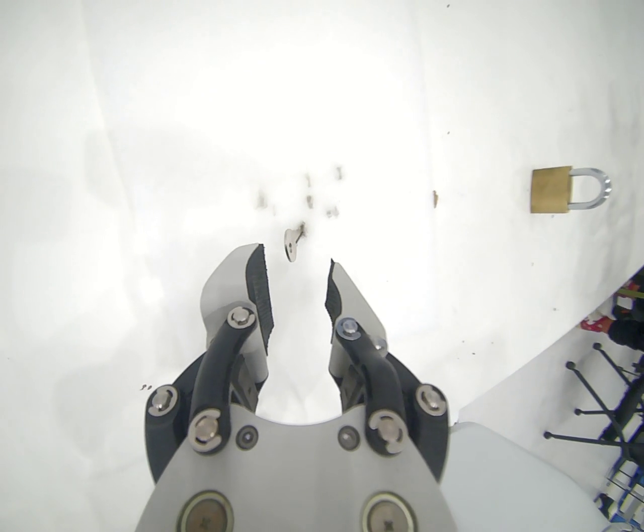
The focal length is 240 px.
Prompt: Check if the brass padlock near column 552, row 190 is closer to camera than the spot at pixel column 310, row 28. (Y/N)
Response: N

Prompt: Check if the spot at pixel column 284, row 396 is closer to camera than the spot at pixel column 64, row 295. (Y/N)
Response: N

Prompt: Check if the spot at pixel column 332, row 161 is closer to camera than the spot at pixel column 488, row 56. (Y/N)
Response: Y

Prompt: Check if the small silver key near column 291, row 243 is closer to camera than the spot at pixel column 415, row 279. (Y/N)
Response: Y

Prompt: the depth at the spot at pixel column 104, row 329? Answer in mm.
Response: Roughly 135 millimetres.

